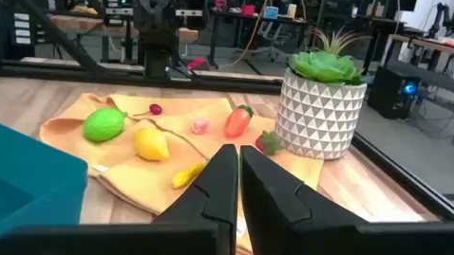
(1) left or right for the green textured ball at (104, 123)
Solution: left
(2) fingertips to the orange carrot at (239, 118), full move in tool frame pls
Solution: right 29 mm; down 153 mm; forward 395 mm
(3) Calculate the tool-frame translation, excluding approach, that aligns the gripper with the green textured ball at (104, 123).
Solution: left 174 mm; down 128 mm
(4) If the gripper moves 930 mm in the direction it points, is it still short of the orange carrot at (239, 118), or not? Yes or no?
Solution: no
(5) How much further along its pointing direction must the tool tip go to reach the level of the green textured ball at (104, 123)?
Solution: about 319 mm
